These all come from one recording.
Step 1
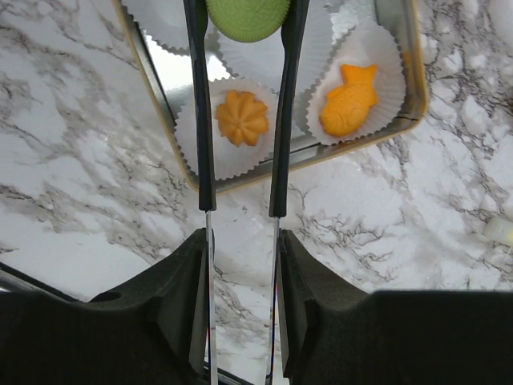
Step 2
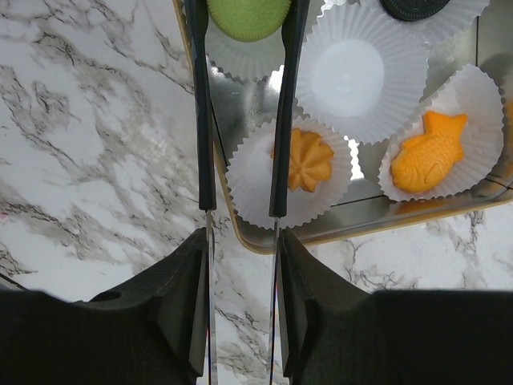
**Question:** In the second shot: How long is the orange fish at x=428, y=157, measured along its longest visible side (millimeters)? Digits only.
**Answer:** 63

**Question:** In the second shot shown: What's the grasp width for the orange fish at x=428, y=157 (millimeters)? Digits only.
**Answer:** 34

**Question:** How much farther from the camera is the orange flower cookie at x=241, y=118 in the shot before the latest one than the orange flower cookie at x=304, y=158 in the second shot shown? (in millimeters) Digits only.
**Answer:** 34

